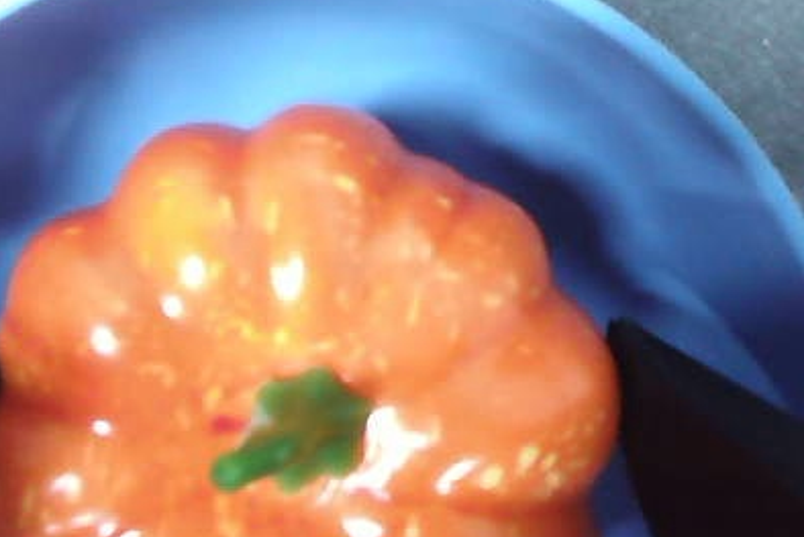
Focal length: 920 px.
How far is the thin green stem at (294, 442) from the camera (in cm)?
9.5
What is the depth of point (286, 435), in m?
0.092
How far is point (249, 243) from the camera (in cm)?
10.3
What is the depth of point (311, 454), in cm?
9.3
